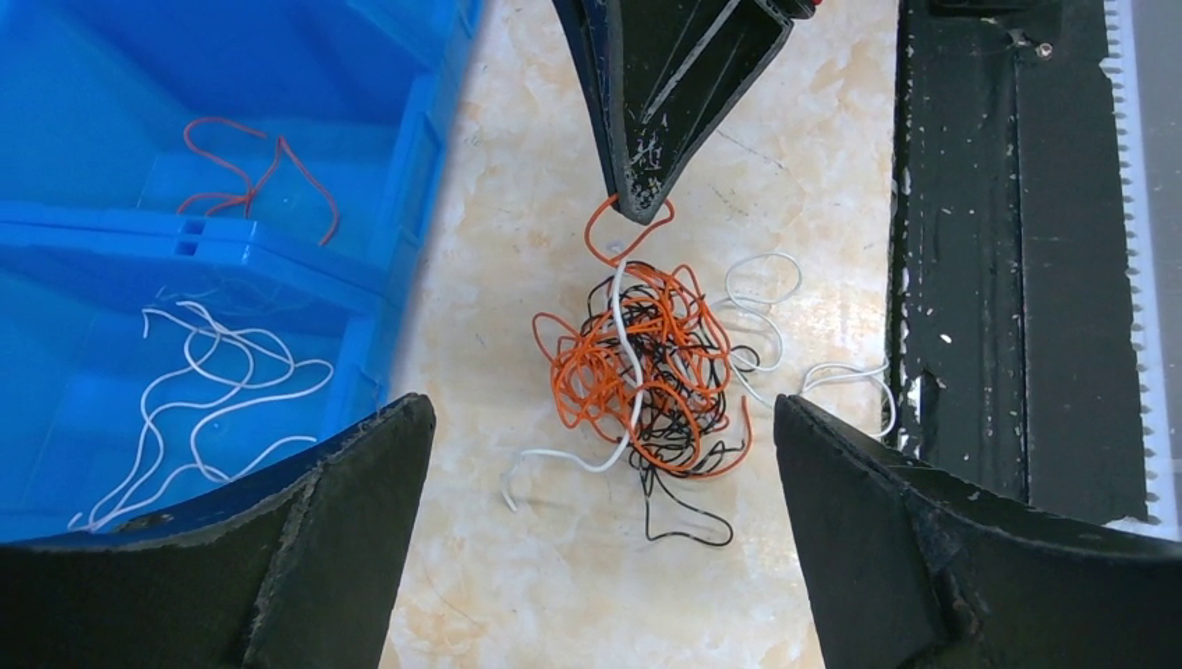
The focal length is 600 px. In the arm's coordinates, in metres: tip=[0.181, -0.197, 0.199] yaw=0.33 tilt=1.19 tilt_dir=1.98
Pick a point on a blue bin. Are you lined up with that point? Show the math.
Blue bin: at (333, 73)
Spot straight below the gripper: (664, 475)
Error right in the image ~ -0.192 m
Error up in the image ~ 0.237 m
Image right, in the arm's axes = (cos(yaw), sin(yaw)) = (cos(0.33), sin(0.33)) = (0.946, 0.324)
Image up, in the arm's axes = (-sin(yaw), cos(yaw)) = (-0.324, 0.946)
Move = error right * image right + error up * image up = -0.192 * (0.946, 0.324) + 0.237 * (-0.324, 0.946) = (-0.258, 0.162) m
New position = tip + move = (0.181, -0.197) + (-0.258, 0.162) = (-0.077, -0.035) m
Length of the move = sqrt((-0.258)**2 + 0.162**2) = 0.305 m
Lined up (within 0.02 m)? 0.305 >= 0.02, so no
